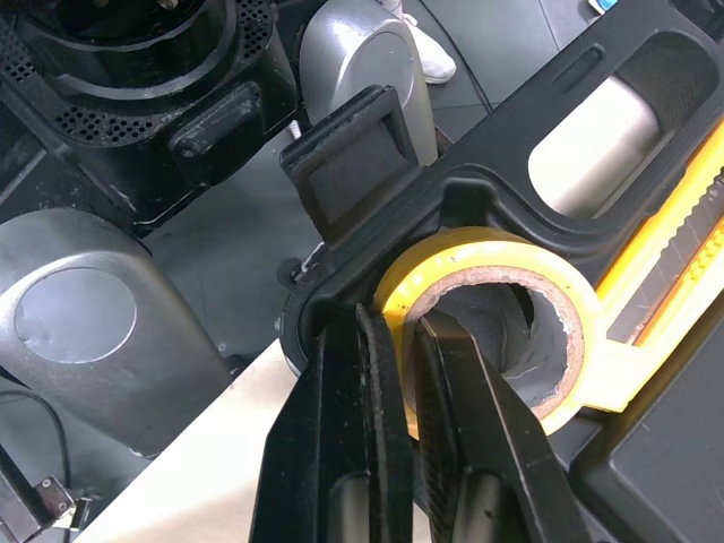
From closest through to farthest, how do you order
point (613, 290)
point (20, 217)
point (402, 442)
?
point (402, 442), point (613, 290), point (20, 217)

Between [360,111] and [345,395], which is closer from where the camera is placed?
[345,395]

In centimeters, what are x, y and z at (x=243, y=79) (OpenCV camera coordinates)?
(-7.0, -11.4, 26.0)

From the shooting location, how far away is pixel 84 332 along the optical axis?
0.740 ft

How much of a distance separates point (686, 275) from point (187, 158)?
0.240 m

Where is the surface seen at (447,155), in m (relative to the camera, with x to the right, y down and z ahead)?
(0.020, -0.028, 0.106)

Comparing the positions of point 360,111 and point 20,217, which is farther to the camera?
point 20,217

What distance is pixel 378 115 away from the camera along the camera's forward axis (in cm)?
9.4

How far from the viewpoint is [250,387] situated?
0.110 metres

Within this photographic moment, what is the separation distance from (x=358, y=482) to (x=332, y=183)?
59 mm

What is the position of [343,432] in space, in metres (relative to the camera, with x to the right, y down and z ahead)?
(-0.003, 0.021, 0.060)

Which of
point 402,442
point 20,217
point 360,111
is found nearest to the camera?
point 402,442

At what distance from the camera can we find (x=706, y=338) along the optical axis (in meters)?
0.112

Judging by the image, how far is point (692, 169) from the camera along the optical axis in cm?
13.1

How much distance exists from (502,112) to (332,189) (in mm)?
50

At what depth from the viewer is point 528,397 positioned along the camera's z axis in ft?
0.326

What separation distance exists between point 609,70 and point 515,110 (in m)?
0.033

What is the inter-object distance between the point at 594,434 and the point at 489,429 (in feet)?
0.220

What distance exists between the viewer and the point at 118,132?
23.3 cm

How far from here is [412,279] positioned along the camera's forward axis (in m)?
0.089

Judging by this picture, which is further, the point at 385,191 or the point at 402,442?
the point at 385,191

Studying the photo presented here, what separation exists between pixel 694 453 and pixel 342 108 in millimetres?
112

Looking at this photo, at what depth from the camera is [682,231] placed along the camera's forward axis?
0.131 meters
